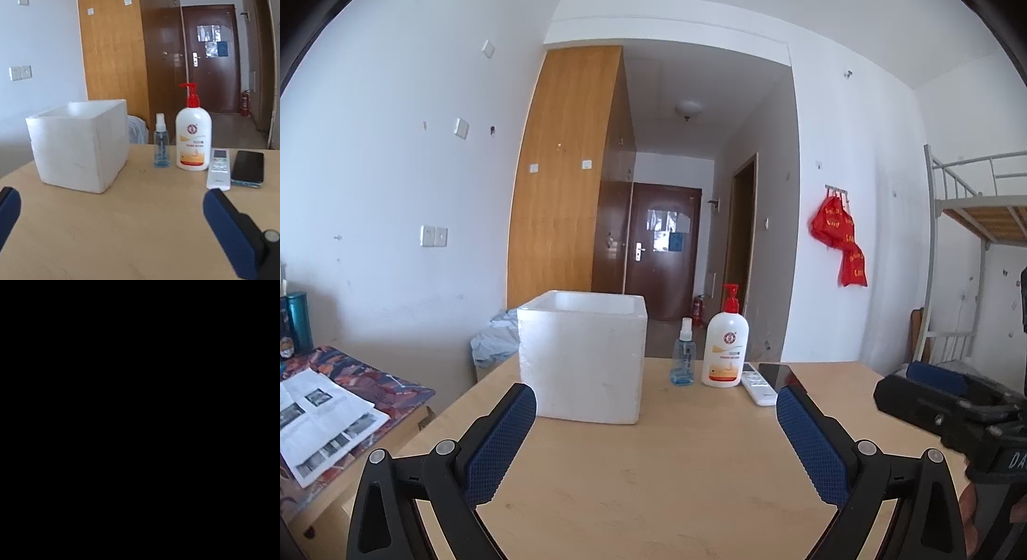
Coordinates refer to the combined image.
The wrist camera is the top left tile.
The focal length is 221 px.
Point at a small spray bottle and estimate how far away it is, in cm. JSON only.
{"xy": [160, 146], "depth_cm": 51.0}
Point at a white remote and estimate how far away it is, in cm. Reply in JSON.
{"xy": [219, 169], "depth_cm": 42.9}
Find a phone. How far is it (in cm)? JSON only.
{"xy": [248, 168], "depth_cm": 42.4}
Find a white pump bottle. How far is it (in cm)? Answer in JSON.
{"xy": [193, 138], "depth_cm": 45.7}
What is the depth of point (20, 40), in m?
1.306
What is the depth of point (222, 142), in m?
2.507
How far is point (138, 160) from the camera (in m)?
0.582
